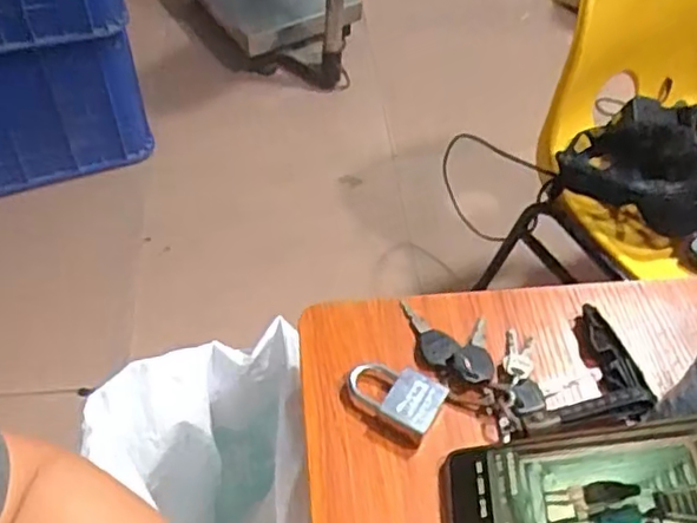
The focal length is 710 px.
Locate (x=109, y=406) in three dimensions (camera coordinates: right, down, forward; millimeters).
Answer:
(-173, 105, 520)

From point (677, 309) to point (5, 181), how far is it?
1.258 meters

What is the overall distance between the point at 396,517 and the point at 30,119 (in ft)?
3.814

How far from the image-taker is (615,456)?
405mm

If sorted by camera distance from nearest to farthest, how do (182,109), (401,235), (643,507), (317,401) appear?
(643,507) < (317,401) < (401,235) < (182,109)

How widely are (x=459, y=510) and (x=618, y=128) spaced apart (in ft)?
2.469

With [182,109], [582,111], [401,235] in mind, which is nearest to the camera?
[582,111]

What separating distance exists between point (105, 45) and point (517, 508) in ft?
3.735

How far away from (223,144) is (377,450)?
1217mm

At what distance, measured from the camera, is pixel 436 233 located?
1.290 meters

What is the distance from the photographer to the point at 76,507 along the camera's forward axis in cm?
30.3

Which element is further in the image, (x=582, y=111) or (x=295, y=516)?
(x=582, y=111)

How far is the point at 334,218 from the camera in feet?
4.525

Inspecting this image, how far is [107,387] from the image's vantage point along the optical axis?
516 mm

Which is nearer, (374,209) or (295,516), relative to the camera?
(295,516)

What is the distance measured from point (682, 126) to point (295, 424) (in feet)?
2.465

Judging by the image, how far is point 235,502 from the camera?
0.647 m

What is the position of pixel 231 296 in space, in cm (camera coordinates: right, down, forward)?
(-22.1, 6.7, 135.2)

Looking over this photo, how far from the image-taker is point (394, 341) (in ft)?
1.624

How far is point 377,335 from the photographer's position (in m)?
0.497

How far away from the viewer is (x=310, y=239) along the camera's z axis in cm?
135.0

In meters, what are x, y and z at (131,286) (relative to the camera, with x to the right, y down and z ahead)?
(-0.412, 0.047, 1.359)

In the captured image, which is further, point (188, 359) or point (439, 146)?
point (439, 146)
